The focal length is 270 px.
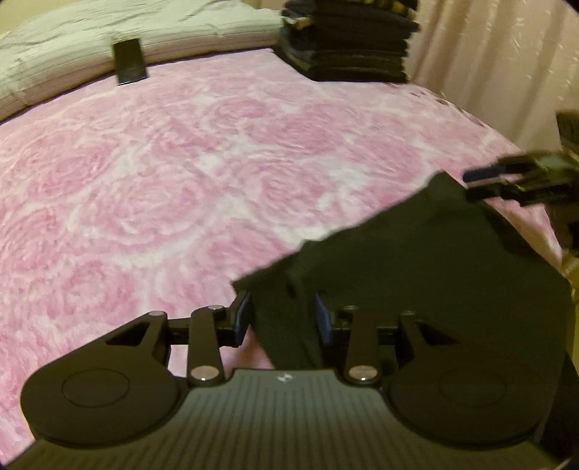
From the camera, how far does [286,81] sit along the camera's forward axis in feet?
1.71

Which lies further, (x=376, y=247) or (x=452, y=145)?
(x=452, y=145)

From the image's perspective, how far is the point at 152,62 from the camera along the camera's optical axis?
0.54 meters

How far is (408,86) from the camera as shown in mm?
633

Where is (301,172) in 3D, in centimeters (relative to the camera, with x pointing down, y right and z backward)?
(-7.4, 1.7, -30.1)

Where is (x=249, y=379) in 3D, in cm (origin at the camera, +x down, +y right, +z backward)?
(3.6, -0.9, -6.1)

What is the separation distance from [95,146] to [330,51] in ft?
1.78

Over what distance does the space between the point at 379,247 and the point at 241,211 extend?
0.415 ft

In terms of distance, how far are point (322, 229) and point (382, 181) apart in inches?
4.93

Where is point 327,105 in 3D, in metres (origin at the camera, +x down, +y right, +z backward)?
(-0.245, 0.077, -0.455)

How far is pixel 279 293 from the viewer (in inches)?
6.82

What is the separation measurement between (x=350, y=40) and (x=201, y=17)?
591 millimetres

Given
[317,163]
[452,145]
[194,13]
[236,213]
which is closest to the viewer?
[236,213]

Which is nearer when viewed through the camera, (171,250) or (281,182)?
(171,250)

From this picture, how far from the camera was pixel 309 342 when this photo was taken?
0.501 feet

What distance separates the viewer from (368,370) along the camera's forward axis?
0.06 m

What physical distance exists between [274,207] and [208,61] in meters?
0.58

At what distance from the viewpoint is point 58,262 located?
17.8 centimetres

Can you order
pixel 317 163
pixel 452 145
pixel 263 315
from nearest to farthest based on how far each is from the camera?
pixel 263 315 < pixel 317 163 < pixel 452 145

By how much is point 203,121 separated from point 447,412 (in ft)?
1.34

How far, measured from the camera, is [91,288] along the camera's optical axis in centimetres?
17.2

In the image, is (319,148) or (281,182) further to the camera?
(319,148)

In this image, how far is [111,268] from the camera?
0.19m
